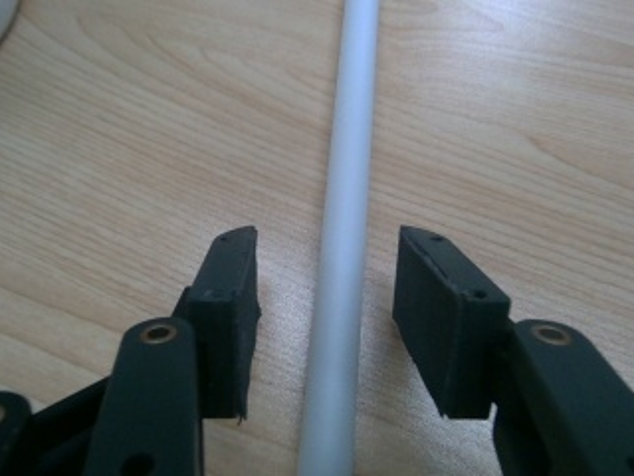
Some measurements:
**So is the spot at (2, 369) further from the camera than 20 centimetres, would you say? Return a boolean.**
false

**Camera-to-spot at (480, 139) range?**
14.3 centimetres

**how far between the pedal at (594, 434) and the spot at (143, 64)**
can't see any pedal

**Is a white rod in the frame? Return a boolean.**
true

